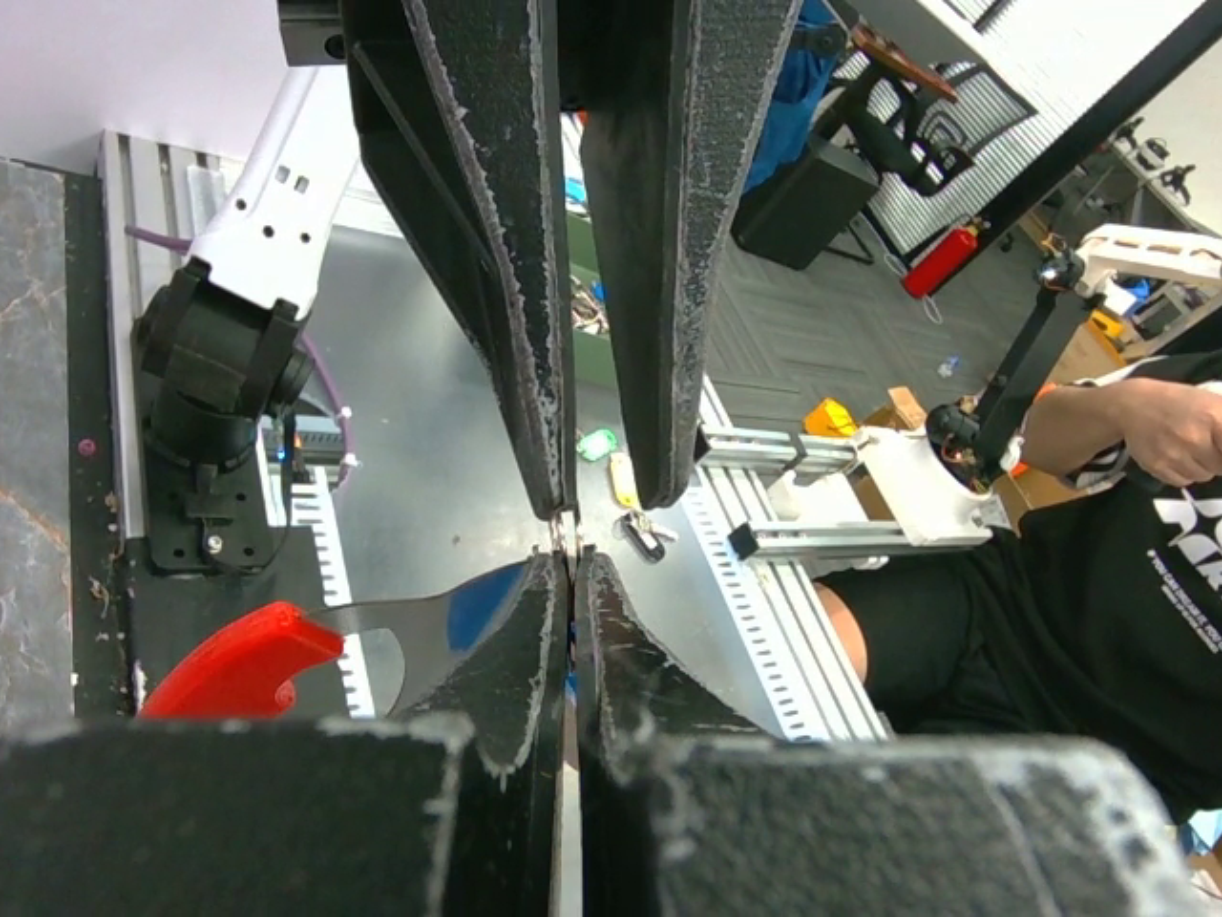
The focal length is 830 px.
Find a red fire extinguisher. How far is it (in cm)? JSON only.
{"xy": [959, 243], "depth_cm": 375.6}
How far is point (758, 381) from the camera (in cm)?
260.1
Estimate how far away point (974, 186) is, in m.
3.812
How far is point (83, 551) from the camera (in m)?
0.468
